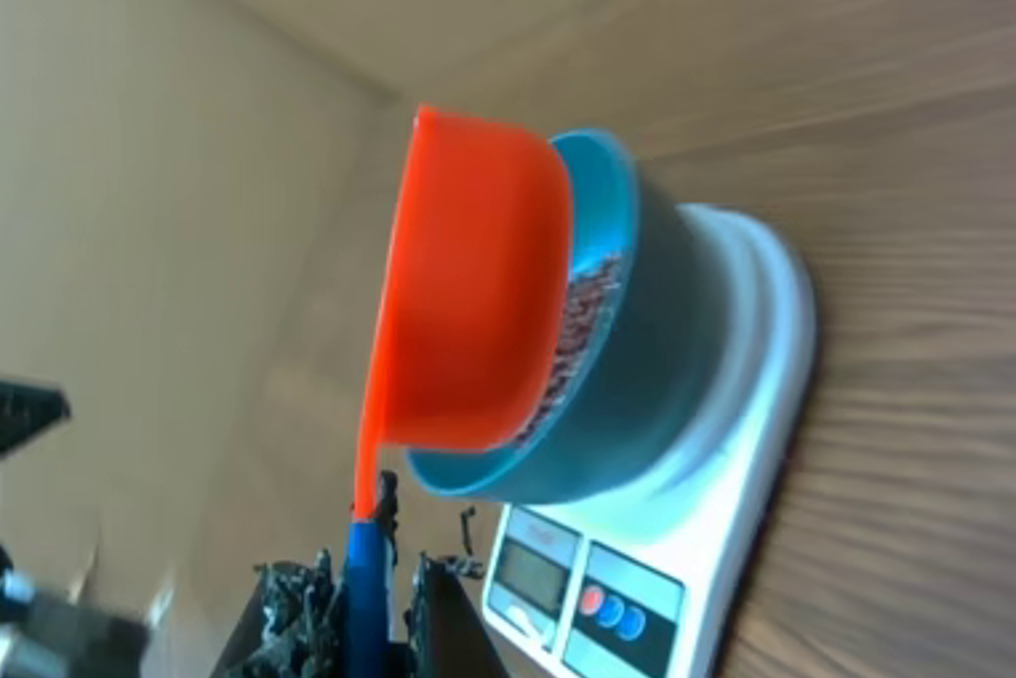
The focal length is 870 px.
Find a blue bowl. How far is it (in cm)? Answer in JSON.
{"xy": [625, 407], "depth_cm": 31.2}
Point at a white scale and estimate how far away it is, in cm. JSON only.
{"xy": [606, 593], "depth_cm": 36.7}
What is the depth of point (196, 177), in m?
1.10
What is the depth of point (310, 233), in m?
1.16
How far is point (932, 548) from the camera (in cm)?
27.3
